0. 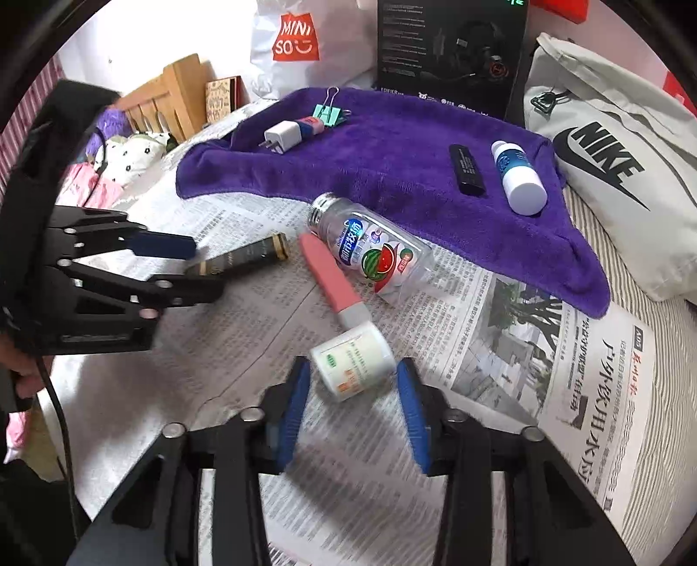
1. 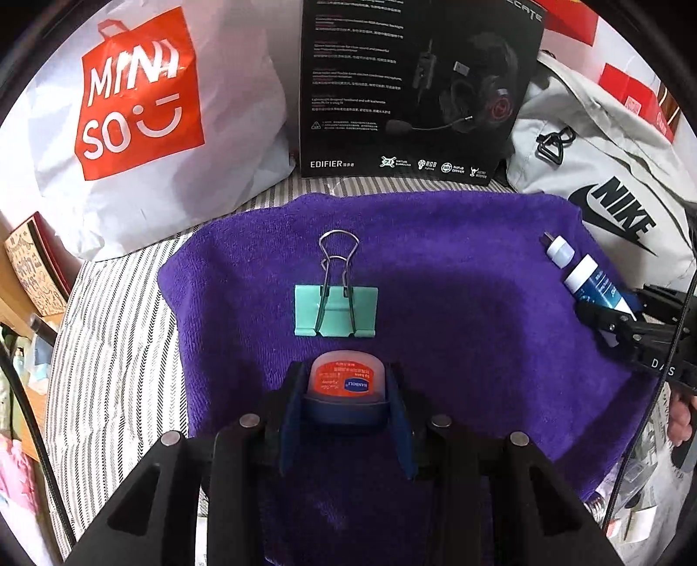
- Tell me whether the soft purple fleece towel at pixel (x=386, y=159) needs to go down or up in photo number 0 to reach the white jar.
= down
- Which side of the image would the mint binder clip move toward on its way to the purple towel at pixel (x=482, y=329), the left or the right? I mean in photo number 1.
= right
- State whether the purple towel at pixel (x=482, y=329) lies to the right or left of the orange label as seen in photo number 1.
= right
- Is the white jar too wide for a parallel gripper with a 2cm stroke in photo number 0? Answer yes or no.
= Yes.
